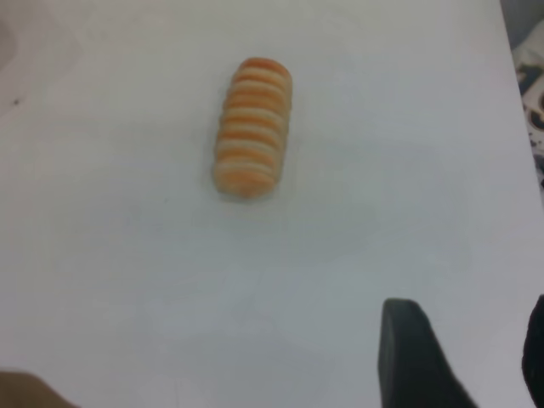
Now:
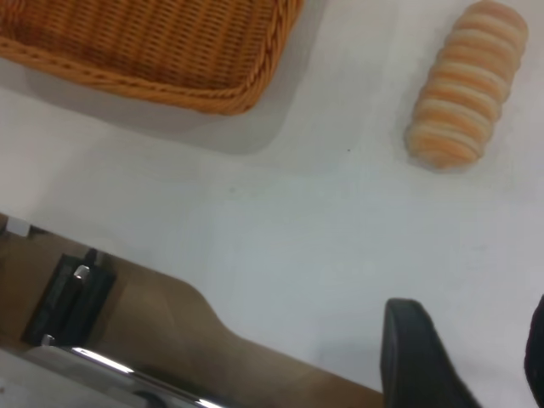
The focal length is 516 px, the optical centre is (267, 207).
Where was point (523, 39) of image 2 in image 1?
[288, 83]
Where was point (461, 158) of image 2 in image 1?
[261, 183]
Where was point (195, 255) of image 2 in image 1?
[22, 336]
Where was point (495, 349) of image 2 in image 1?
[332, 345]
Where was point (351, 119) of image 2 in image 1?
[161, 173]
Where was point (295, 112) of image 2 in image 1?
[106, 176]
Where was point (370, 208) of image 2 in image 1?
[195, 247]
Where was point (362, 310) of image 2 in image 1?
[207, 343]
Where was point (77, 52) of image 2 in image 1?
out of view
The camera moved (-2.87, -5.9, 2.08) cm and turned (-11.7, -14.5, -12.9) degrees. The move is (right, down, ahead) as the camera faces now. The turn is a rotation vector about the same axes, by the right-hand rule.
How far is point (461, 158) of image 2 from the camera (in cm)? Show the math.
Match in image 1: (261, 183)
Lens distortion: small
With the camera's turn undone = (261, 183) rotated by (11.7, 14.5, 12.9) degrees = (414, 87)
Parallax in y = 87 - 158 = -71 px
Pixels from centre = 87 - 207 = -120 px
Depth = (focal length * move down - pixels from centre * move ahead) / parallax = (516 * (-5.9) - (-120) * 2.08) / (-71) = (-3044.4 - (-249.6)) / (-71) = -2794.8 / (-71) = 39.4 cm
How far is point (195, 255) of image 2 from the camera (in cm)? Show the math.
Match in image 1: (22, 336)
Lens distortion: small
With the camera's turn undone = (22, 336) rotated by (11.7, 14.5, 12.9) degrees = (161, 184)
Parallax in y = 184 - 255 = -71 px
Pixels from centre = 184 - 207 = -23 px
Depth = (focal length * move down - pixels from centre * move ahead) / parallax = (516 * (-5.9) - (-23) * 2.08) / (-71) = (-3044.4 - (-47.84)) / (-71) = -2996.56 / (-71) = 42.2 cm
